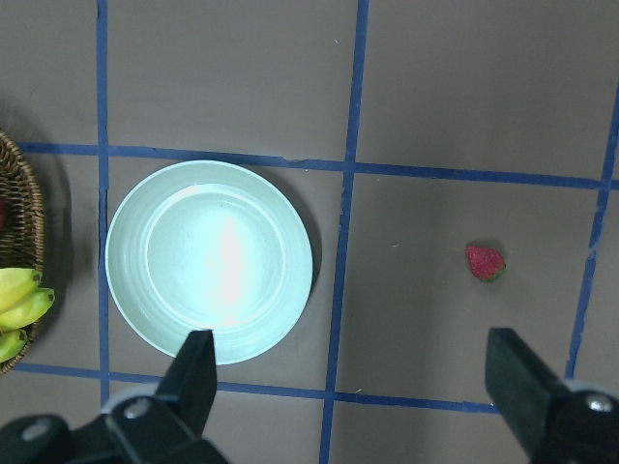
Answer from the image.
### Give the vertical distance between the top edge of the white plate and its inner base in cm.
1.9

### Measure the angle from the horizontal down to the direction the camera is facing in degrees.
79

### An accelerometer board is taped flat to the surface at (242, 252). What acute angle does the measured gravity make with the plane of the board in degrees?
88

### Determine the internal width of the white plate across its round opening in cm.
18.5

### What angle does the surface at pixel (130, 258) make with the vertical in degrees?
63

